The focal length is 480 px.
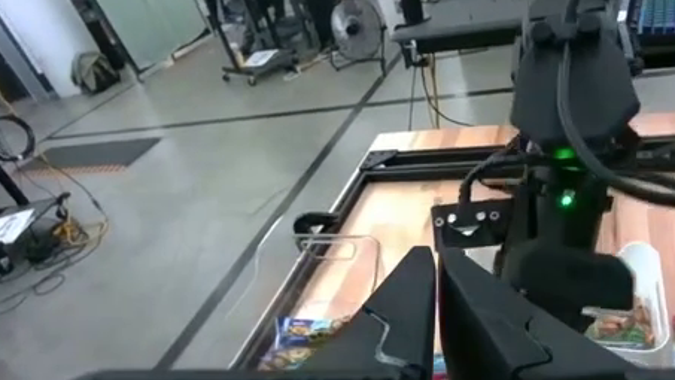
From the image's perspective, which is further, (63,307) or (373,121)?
(373,121)

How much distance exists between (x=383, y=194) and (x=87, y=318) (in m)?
2.097

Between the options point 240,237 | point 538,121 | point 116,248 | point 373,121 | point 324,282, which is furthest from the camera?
point 373,121

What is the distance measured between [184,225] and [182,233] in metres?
0.069

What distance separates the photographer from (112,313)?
237.1 centimetres

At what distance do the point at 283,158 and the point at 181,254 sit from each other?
0.884 m

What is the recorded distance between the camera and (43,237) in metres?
3.142

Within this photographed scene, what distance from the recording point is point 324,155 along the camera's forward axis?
116.66 inches

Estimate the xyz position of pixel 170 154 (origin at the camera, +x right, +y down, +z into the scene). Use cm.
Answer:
(-123.2, -27.0, 374.7)

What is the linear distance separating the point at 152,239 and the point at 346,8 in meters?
2.285

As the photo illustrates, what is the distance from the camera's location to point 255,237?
2494 mm

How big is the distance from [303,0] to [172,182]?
7.161ft

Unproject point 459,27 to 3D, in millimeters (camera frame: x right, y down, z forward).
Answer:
(262, -348, 1004)

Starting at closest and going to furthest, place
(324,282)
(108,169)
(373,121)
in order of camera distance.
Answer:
(324,282), (373,121), (108,169)

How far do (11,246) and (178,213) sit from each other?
0.997m

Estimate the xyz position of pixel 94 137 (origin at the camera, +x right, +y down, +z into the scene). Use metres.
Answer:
(-2.174, -0.474, 4.587)

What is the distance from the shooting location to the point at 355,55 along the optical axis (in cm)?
406.7

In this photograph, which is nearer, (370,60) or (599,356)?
(599,356)

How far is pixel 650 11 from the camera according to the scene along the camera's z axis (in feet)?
2.891

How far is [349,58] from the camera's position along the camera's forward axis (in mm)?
4253

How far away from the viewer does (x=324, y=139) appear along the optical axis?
10.362ft

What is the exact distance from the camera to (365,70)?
3934 mm

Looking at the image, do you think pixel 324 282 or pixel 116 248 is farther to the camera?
pixel 116 248
